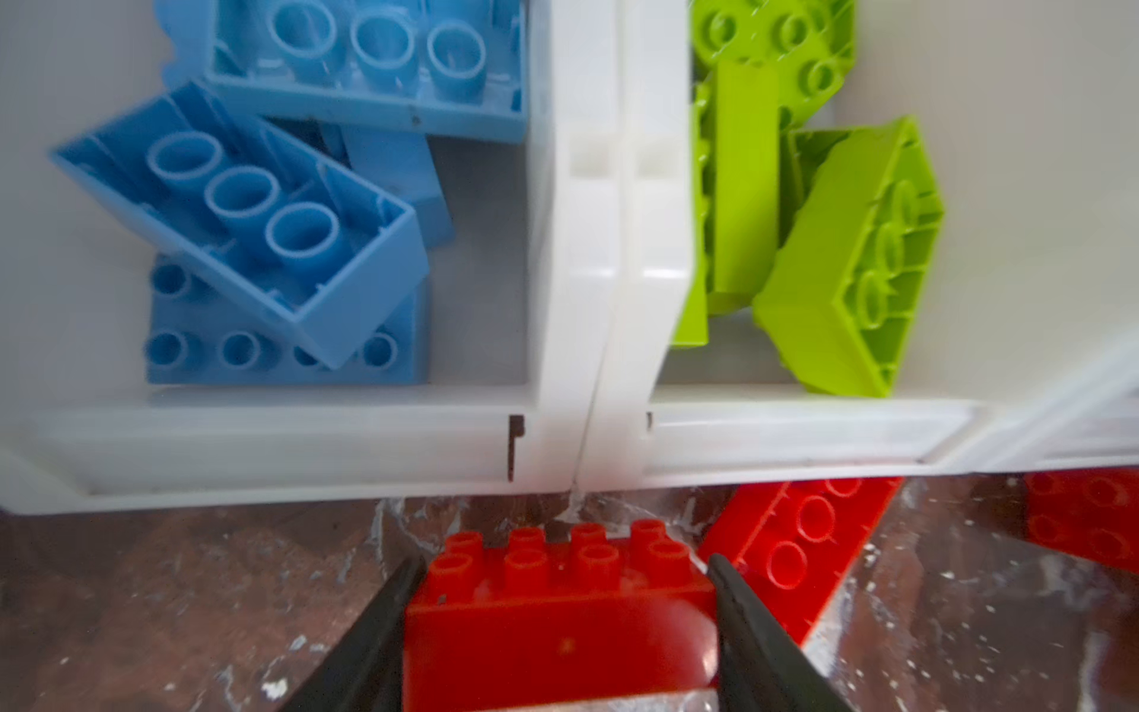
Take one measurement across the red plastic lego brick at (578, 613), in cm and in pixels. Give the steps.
Actual size ~ 6.1 cm
Endpoints: (405, 626), (714, 604)
Apparent size = sqrt((714 - 405)**2 + (626 - 604)**2) = 310 px
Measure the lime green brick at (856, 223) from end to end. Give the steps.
Actual size ~ 6.8 cm
Endpoints: (815, 389), (881, 127)
Apparent size = sqrt((881 - 815)**2 + (389 - 127)**2) = 270 px
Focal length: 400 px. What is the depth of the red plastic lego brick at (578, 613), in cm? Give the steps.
Distance = focal length * actual size / apparent size = 400 * 6.1 / 310 = 7.9 cm
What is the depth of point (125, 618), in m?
0.11
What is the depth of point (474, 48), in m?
0.10
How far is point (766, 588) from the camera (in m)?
0.12
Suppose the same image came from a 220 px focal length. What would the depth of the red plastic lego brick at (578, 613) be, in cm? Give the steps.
Distance = focal length * actual size / apparent size = 220 * 6.1 / 310 = 4.3 cm
